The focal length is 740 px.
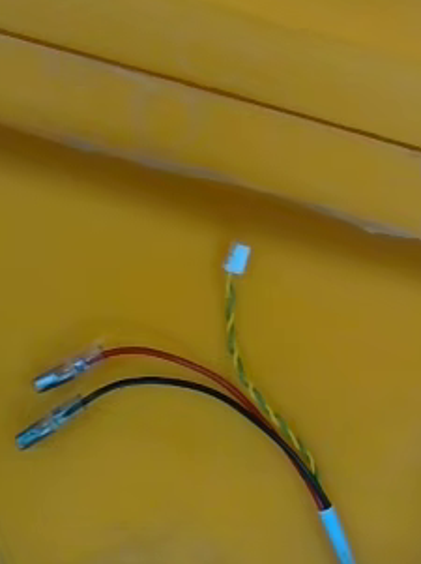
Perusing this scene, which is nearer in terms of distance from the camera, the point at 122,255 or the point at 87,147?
the point at 87,147

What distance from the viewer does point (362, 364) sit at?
0.215 m

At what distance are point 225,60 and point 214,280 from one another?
0.274ft

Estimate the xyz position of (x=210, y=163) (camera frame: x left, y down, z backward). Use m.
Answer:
(0.000, -0.022, -0.139)

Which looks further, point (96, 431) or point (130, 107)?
point (96, 431)

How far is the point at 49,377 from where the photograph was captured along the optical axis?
0.212m

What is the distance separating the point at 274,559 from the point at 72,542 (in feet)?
0.202

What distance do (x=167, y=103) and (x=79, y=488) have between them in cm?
12.9

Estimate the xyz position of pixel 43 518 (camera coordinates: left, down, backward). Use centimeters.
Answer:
(5.0, 7.1, -22.2)

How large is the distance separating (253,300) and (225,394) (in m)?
0.029

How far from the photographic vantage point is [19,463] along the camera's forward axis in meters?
0.218

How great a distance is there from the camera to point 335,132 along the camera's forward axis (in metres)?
0.138

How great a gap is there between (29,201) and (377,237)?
0.097m

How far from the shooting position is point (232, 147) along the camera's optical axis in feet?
0.454

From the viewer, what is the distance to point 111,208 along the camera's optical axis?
0.670 feet

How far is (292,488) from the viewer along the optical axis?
222mm

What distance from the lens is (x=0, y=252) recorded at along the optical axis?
0.674 feet

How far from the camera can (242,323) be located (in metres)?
0.212

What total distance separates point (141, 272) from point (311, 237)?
0.049 metres

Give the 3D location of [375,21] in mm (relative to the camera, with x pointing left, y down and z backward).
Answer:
(-44, -70, -196)

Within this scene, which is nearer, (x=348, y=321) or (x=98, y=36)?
(x=98, y=36)
